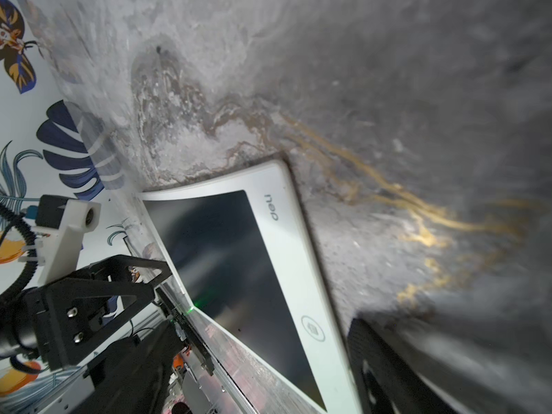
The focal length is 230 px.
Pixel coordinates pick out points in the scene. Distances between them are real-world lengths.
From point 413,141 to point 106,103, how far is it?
9.28 inches

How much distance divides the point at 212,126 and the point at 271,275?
7.3cm

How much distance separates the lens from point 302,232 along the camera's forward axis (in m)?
0.089

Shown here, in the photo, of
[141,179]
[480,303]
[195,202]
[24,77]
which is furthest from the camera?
[24,77]

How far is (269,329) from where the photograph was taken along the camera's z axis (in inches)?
5.95

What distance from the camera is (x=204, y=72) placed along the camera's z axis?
9.0 cm

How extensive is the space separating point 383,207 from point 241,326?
162 mm

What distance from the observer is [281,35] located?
0.064 m

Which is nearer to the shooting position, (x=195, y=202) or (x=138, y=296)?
(x=195, y=202)

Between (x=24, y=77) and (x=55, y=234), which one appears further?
(x=24, y=77)

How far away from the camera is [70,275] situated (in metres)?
0.219

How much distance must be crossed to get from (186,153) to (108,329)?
18.0cm

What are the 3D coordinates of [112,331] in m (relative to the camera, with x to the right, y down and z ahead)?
(-0.148, 0.105, 0.205)

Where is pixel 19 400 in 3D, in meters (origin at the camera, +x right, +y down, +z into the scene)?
(-0.637, 0.448, 0.555)

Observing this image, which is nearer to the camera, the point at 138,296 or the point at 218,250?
the point at 218,250

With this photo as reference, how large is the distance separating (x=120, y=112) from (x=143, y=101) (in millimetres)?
54

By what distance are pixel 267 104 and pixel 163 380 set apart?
0.095 m

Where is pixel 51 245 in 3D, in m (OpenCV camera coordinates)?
(-0.210, 0.034, 0.209)

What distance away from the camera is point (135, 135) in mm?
176

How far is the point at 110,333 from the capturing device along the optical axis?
203mm

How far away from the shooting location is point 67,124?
1.454 feet

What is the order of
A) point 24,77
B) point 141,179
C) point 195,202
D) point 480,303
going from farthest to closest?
point 24,77 → point 141,179 → point 195,202 → point 480,303

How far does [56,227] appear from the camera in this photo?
216 millimetres
